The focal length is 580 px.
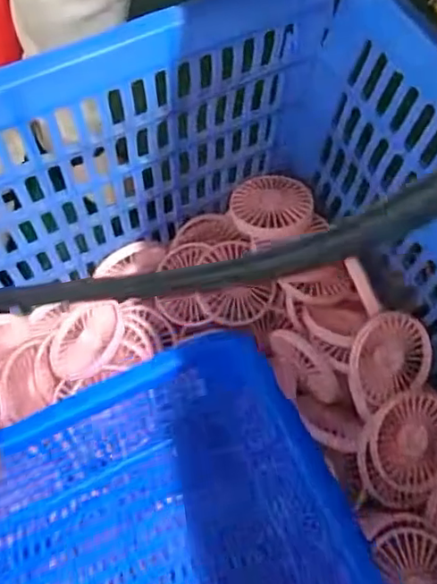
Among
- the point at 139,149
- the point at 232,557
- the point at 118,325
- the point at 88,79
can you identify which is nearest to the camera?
the point at 88,79

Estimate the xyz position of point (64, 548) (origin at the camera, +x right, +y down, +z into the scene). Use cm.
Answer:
(-13.6, 22.1, 57.8)

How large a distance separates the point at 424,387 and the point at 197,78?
368mm

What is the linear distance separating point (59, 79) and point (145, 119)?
0.284 feet

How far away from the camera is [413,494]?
578 millimetres

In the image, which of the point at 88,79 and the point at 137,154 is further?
the point at 137,154

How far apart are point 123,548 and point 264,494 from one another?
0.455 ft

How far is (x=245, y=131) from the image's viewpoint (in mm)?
540

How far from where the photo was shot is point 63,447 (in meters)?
0.581

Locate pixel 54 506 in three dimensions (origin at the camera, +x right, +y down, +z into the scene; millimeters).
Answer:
(-151, 190, 591)

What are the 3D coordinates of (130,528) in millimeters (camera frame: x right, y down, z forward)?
(-79, 205, 579)

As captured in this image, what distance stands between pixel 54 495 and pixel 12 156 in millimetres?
333

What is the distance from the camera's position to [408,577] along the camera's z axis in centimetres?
54.3

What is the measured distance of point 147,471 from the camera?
59.3 centimetres

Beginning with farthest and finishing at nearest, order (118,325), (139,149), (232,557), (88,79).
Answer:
1. (118,325)
2. (232,557)
3. (139,149)
4. (88,79)

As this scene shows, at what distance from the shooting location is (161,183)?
1.812ft

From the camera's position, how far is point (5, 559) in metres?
0.572

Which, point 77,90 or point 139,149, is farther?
point 139,149

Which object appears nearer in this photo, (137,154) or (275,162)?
(137,154)

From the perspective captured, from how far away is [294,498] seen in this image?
20.80 inches

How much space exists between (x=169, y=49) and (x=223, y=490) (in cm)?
38.8

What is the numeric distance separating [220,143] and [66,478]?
34.5 centimetres

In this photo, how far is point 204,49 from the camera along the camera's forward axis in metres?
0.406
